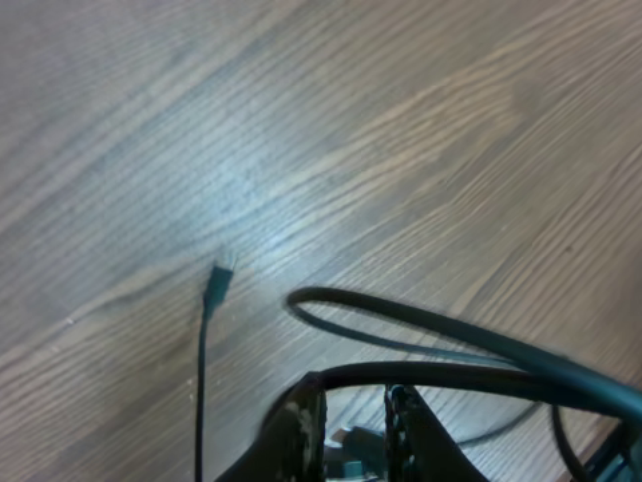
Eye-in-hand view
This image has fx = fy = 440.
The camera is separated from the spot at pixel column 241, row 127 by 337 mm.
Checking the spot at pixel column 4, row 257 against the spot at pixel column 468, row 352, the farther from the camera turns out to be the spot at pixel column 468, row 352.
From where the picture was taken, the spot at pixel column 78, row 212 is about 311 mm away.
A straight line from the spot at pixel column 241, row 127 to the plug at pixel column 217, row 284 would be 119 mm long.
